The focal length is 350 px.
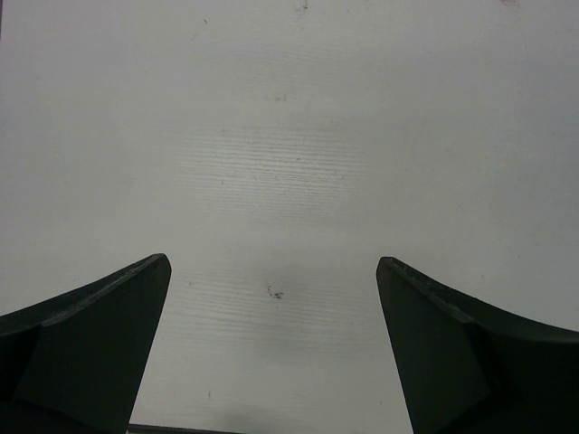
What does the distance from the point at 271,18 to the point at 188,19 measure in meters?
0.08

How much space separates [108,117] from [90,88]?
0.106ft

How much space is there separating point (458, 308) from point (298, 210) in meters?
0.25

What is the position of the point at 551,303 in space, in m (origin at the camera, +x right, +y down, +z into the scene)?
(0.255, 0.077, 0.335)

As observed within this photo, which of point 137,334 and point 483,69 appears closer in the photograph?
point 137,334

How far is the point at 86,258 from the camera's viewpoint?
0.34 m

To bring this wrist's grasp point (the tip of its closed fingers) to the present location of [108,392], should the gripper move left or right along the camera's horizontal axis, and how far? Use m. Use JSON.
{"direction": "left", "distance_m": 0.046}

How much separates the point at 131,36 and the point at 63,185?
156 mm

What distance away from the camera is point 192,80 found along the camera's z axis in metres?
0.33

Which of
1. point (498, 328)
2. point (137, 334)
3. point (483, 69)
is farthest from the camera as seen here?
point (483, 69)

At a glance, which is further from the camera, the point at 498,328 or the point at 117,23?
the point at 117,23

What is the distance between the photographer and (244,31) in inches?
13.07

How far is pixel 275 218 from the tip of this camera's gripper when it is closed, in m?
0.19

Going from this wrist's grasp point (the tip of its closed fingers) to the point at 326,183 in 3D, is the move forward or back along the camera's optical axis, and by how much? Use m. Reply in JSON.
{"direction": "forward", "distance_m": 0.184}

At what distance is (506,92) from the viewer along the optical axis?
13.08 inches

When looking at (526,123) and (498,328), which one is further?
(526,123)

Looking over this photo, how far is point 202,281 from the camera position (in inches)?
13.21

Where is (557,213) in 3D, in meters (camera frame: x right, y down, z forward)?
(0.260, -0.008, 0.334)

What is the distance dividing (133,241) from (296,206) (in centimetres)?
15.8

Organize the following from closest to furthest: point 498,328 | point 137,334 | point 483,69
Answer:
point 498,328
point 137,334
point 483,69

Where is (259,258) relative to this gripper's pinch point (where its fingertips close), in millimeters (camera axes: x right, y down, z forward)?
(-20, 17, 186)

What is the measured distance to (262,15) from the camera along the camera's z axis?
33.2 centimetres

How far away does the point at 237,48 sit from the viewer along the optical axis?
33.2 centimetres

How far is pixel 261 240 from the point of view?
0.34 meters

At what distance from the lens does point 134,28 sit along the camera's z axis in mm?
332

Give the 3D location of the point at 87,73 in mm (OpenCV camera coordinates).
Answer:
(-189, -142, 333)

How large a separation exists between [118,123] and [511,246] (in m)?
0.39
